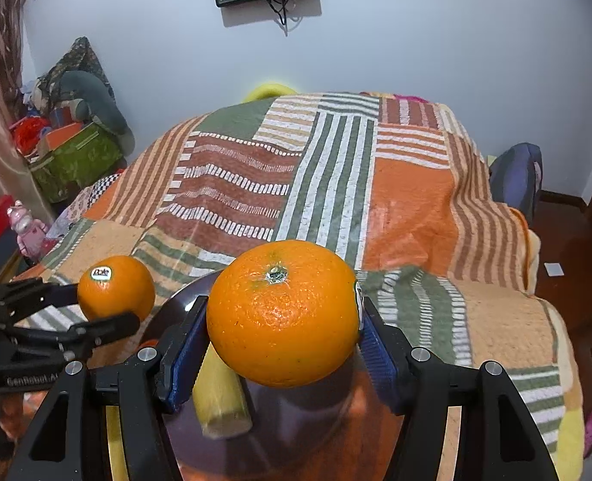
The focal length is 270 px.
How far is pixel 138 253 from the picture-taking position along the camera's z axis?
276 millimetres

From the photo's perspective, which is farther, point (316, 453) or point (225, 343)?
point (316, 453)

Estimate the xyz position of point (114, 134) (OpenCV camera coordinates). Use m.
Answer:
(-1.016, -0.603, 1.157)

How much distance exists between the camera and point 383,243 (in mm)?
276

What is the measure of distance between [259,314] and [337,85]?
1149 millimetres

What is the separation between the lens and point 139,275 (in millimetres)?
168

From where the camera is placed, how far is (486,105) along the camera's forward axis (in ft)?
2.883

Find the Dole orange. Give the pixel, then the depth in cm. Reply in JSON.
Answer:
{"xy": [115, 294], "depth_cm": 14.7}

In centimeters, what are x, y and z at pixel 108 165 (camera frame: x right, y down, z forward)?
(-106.4, -42.9, 120.0)

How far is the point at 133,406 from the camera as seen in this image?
0.048 meters

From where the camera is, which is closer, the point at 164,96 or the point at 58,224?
the point at 58,224

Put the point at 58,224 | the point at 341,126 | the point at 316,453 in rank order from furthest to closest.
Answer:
the point at 58,224 → the point at 341,126 → the point at 316,453

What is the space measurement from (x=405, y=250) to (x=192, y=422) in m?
0.252

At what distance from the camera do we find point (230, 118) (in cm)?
41.7

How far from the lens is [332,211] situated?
31.3cm

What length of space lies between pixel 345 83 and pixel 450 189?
2.998ft

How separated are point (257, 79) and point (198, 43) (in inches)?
13.25

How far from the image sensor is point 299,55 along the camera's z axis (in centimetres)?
91.3
